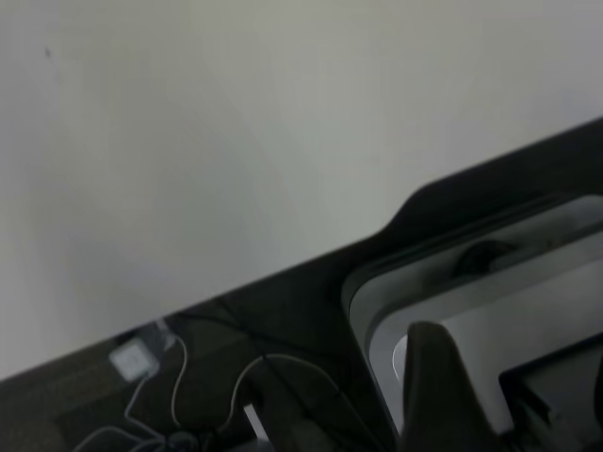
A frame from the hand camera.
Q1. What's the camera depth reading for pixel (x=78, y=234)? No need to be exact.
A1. Approximately 0.5 meters.

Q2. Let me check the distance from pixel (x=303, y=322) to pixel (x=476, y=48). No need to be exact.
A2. About 1.2 meters.

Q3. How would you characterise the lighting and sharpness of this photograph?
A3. Dim and somewhat blurry.

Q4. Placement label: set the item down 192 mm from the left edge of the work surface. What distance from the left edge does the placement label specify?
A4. The placement label specifies 192 mm.

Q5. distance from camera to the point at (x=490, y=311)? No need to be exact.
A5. Roughly 0.8 meters from the viewpoint.

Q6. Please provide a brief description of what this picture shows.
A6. The picture shows a pale, flat surface above a dark area containing pale cables, a small white block-like item and a light grey object with rounded corners, with a dark gripper finger at the lower edge.

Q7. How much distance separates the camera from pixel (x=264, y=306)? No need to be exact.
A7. Roughly 1.6 meters from the viewpoint.

